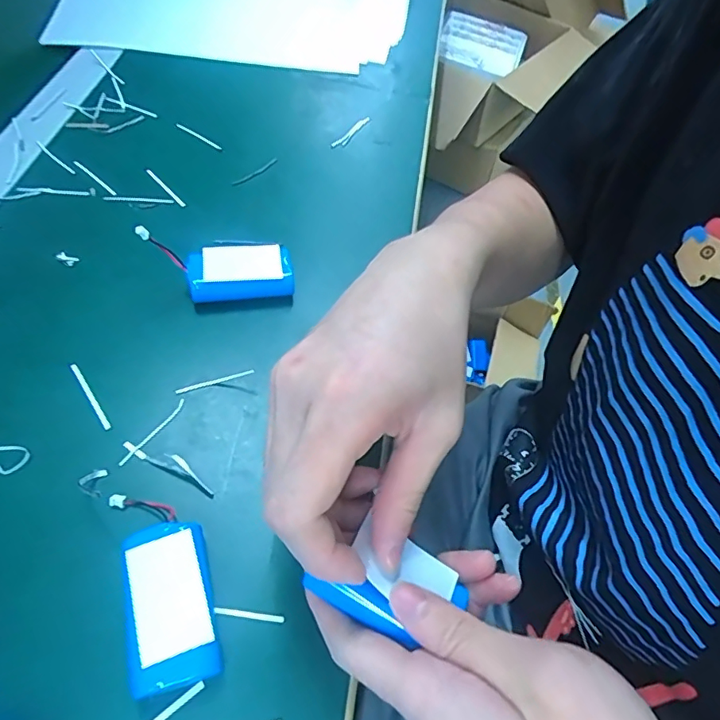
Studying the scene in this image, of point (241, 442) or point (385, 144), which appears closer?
point (241, 442)

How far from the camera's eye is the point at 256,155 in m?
0.441

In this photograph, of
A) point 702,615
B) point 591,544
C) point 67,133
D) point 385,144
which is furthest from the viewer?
point 385,144

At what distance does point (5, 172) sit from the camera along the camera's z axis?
0.400m

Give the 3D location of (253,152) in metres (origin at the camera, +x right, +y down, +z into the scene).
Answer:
(-0.090, -0.176, 0.446)

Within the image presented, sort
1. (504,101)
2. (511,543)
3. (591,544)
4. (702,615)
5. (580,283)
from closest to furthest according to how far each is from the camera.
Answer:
(702,615) → (591,544) → (580,283) → (511,543) → (504,101)

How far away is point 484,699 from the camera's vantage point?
17.8cm

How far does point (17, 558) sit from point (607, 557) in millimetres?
287

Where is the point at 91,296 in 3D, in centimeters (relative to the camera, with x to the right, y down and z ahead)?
(-18.0, -4.3, 35.2)

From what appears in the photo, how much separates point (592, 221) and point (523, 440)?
167mm

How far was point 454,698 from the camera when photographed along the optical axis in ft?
0.592

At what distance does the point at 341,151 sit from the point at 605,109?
0.221 metres

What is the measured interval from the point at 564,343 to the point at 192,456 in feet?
0.793

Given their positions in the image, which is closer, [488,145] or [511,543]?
[511,543]

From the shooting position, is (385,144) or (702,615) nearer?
(702,615)

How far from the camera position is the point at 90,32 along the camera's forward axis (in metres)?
0.513

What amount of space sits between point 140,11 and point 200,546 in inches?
21.03

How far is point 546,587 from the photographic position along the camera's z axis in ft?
1.161

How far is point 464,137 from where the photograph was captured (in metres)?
1.267

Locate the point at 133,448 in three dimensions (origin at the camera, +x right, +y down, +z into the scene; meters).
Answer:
(-0.126, 0.049, 0.291)

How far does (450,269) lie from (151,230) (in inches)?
10.06

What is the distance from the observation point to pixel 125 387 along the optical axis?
0.321 metres

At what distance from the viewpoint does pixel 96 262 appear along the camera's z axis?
36.5 cm
